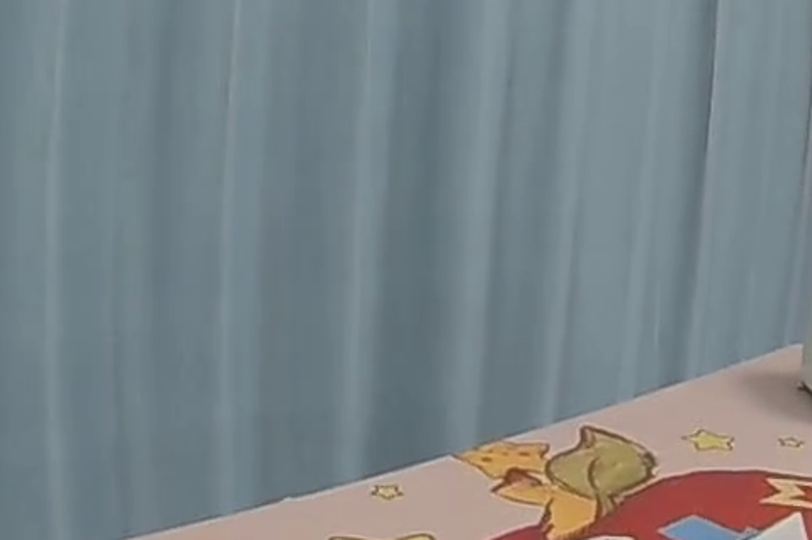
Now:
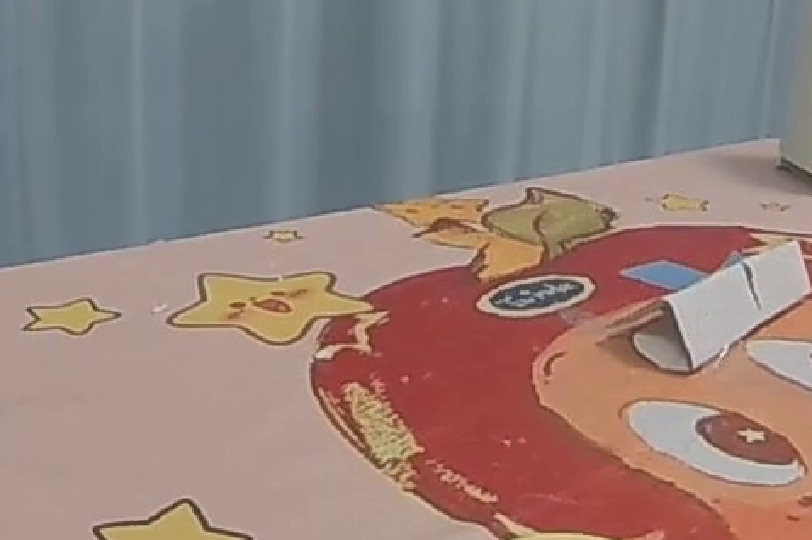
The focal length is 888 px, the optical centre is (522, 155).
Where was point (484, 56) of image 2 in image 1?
[533, 241]
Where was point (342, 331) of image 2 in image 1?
out of view
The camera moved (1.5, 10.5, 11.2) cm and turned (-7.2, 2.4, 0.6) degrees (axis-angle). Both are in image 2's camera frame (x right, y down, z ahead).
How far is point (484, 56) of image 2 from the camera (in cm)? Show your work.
Same point in image 1: (533, 241)
Lens distortion: small
Without the rotation = (533, 241) rotated by (7.2, -2.4, -0.6) degrees = (496, 129)
Parallax in y = 129 - 56 = 73 px
Pixels from centre = 129 - 155 = -26 px
Depth = (focal length * move down - pixels from centre * move ahead) / parallax = (888 * 10.5 - (-26) * 11.2) / 73 = (9324 - (-291.2)) / 73 = 9615.2 / 73 = 131.7 cm
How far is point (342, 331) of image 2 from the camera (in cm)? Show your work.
Same point in image 1: out of view, so can't triangulate
Depth: about 33.6 cm
